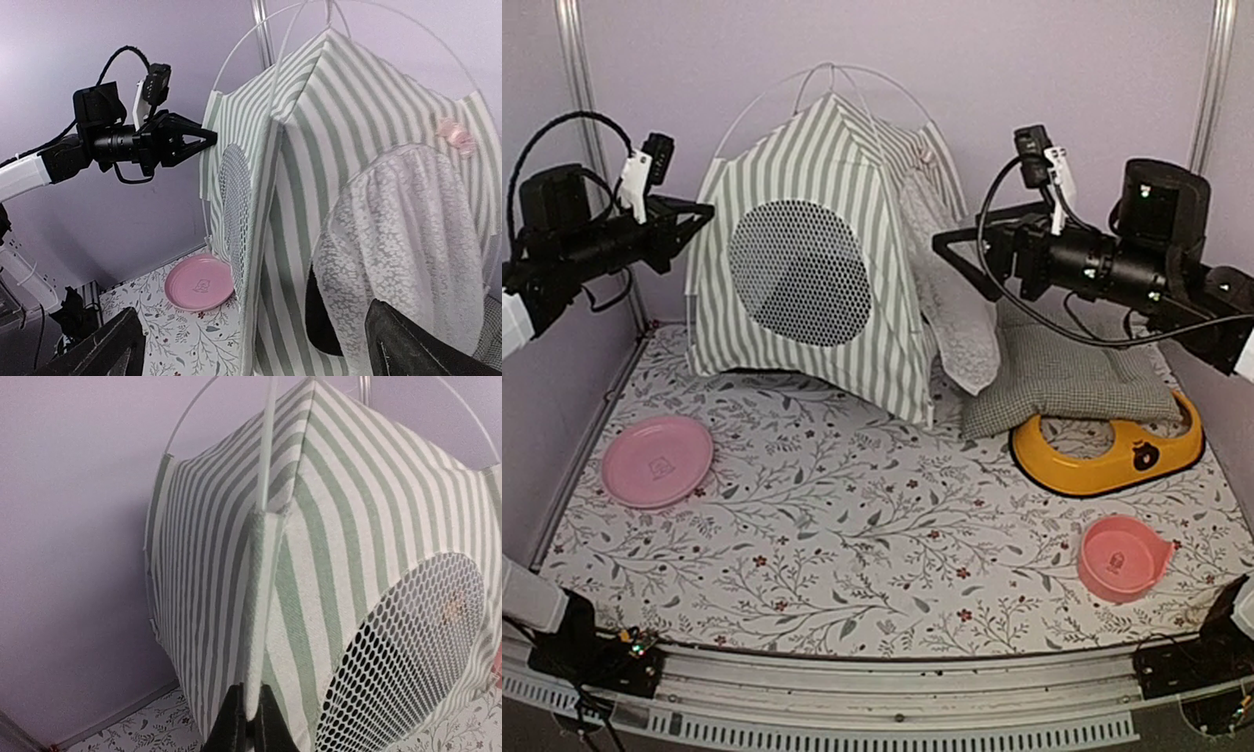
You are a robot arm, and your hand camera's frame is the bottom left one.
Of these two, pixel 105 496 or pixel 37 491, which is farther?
pixel 105 496

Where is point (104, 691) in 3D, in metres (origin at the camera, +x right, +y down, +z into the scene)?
(-0.303, 0.277, 0.460)

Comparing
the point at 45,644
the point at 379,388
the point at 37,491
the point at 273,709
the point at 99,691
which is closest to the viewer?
the point at 273,709

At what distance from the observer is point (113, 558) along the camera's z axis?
0.410 m

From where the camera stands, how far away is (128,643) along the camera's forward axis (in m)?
0.471

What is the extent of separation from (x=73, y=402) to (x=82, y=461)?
94 mm

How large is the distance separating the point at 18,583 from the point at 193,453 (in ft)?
1.221

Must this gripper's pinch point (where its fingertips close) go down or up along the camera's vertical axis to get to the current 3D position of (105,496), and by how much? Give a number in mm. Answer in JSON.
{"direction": "up", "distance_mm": 153}

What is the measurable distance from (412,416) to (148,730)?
106.9 cm

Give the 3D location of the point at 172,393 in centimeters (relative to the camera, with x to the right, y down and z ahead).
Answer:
(-12.9, -28.3, 38.0)

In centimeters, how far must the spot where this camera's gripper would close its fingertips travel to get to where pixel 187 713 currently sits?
48.7

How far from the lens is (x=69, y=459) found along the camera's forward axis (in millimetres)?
315

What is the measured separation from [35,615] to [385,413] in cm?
103.1

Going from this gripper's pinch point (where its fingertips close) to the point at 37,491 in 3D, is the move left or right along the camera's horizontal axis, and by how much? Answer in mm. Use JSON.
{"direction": "left", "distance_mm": 307}

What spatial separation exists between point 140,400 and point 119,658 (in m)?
0.474

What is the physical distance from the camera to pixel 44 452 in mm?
286

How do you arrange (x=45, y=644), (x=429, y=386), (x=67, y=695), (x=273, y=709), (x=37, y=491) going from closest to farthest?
(x=273, y=709) < (x=37, y=491) < (x=45, y=644) < (x=67, y=695) < (x=429, y=386)

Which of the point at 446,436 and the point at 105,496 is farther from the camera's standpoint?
the point at 446,436

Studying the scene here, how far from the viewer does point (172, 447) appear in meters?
0.418

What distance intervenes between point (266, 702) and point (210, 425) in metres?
0.480

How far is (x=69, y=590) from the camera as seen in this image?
37.2 cm

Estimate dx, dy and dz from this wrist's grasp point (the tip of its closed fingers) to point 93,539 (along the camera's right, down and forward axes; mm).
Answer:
(-248, -86, 285)

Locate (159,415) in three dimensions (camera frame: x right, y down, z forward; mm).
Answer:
(-149, -240, 382)

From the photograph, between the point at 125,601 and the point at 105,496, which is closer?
the point at 105,496

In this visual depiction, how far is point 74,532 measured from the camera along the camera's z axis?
355 mm

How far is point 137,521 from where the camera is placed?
0.421 meters

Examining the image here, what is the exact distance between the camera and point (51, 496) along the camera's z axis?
0.313 m
